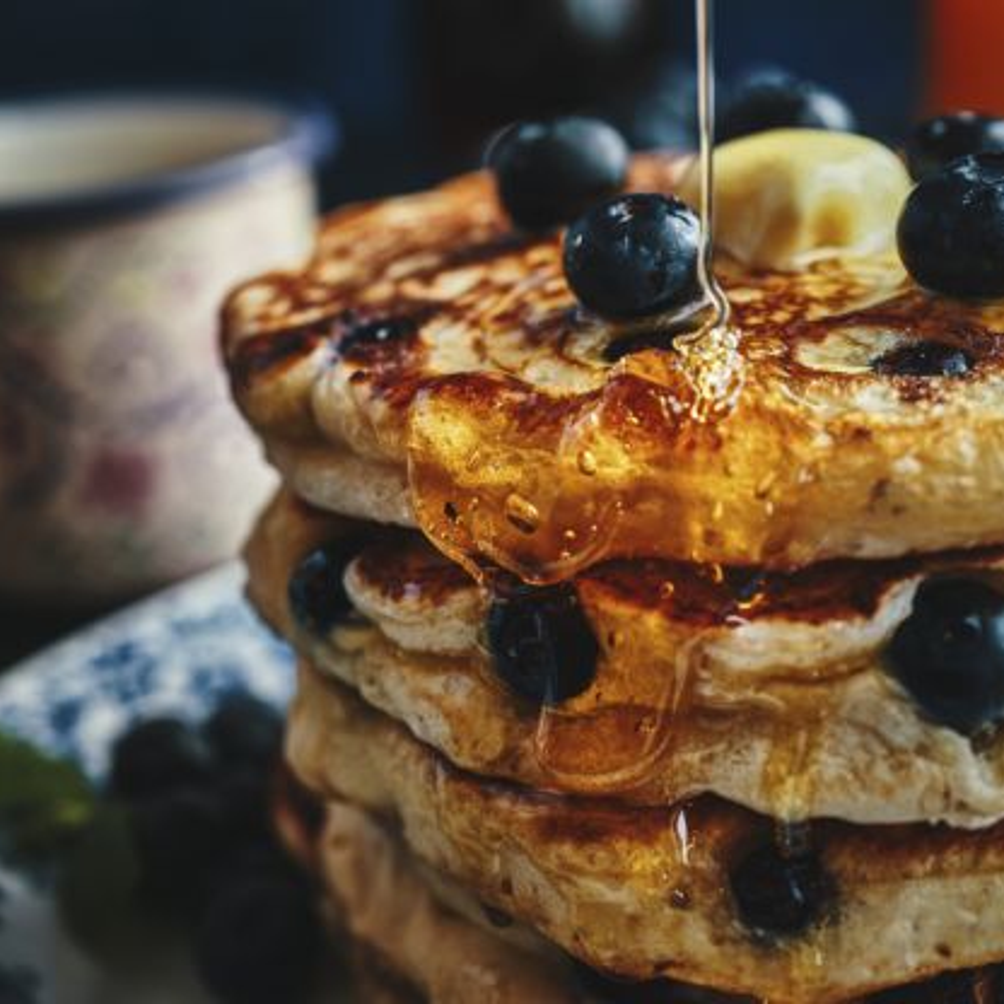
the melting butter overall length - 2.1 cm
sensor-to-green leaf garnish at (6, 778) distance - 29.5 cm
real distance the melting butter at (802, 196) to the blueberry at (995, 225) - 2.5 cm
